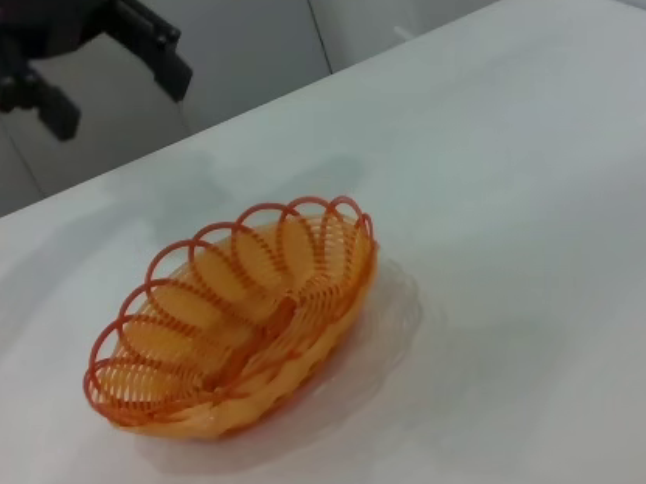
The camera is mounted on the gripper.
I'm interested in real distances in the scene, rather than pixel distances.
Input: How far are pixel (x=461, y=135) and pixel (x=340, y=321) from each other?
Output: 27.1 cm
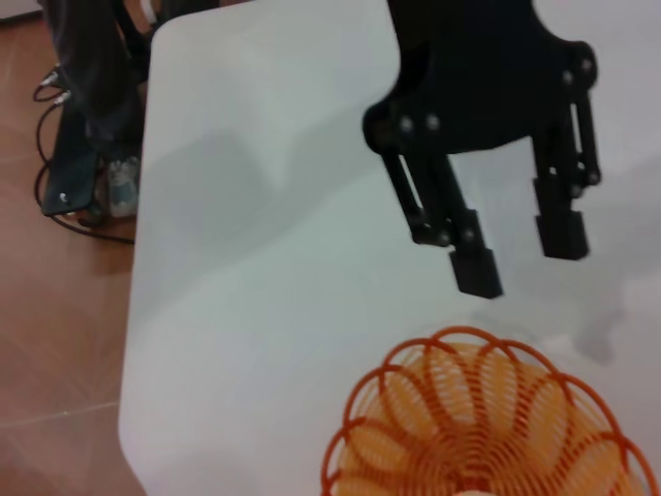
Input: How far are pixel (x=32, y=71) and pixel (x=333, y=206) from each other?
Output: 183.2 cm
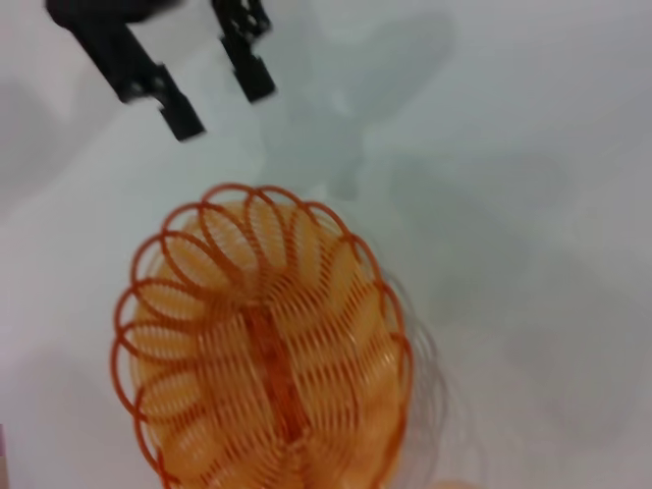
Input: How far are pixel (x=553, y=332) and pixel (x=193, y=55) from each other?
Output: 33.9 cm
